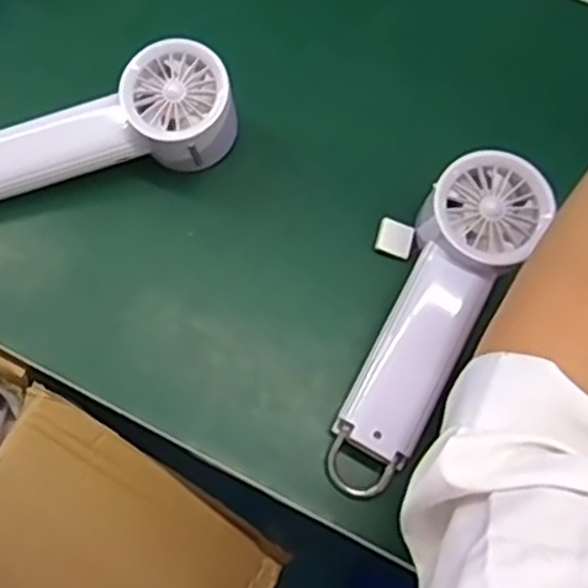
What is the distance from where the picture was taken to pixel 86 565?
1.503 feet

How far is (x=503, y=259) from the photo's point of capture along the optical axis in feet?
1.33

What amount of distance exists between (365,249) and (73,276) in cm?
17.6

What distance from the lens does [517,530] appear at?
27.6 centimetres

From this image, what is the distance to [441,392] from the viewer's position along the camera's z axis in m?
0.41

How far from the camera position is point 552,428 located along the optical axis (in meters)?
0.32

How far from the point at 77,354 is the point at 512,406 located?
23.5 cm

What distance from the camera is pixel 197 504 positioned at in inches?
19.18

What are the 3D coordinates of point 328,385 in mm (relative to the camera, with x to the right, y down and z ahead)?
(18, 49, 442)

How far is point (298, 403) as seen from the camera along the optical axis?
43.8 centimetres

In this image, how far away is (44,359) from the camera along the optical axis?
0.42 m

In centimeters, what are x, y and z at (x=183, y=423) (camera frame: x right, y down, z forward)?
(-6.4, 6.9, 42.5)

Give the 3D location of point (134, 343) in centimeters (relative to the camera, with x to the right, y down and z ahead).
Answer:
(-9.4, 2.7, 43.3)

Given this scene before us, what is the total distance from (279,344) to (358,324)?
0.157 feet

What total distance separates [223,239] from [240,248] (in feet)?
0.04

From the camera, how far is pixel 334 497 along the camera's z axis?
421mm
